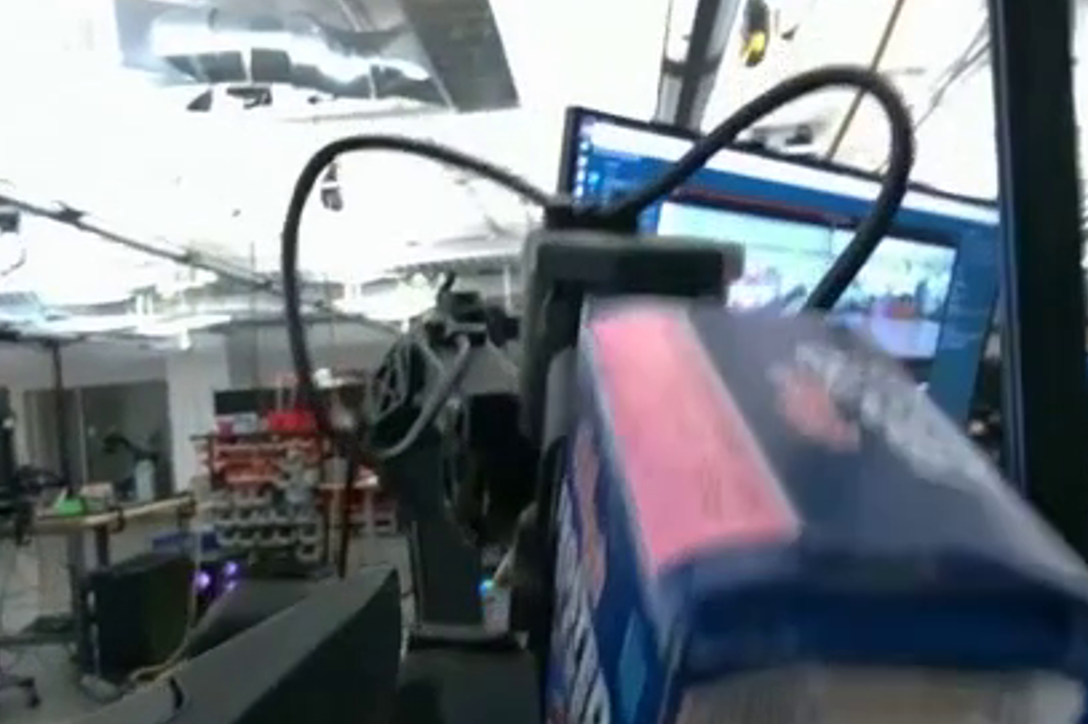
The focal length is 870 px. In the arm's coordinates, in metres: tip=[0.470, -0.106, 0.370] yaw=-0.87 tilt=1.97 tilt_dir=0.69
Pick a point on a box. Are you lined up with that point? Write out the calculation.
Box: at (835, 698)
Where the gripper would land if lowered straight down: (659, 605)
Gap right in the picture: about 0.011 m
Gap up in the picture: about -0.040 m
Picture right, in the arm's axes = (cos(yaw), sin(yaw)) = (cos(-0.87), sin(-0.87)) = (0.645, -0.764)
Picture up, in the arm's axes = (-sin(yaw), cos(yaw)) = (0.764, 0.645)
Move = gap right * picture right + gap up * picture up = 0.011 * (0.645, -0.764) + (-0.040) * (0.764, 0.645) = (-0.023, -0.034) m
New position = tip + move = (0.470, -0.106) + (-0.023, -0.034) = (0.447, -0.140) m
Distance to move = sqrt((-0.023)^2 + (-0.034)^2) = 0.041 m
Lined up (within 0.02 m)? 0.041 >= 0.02, so no
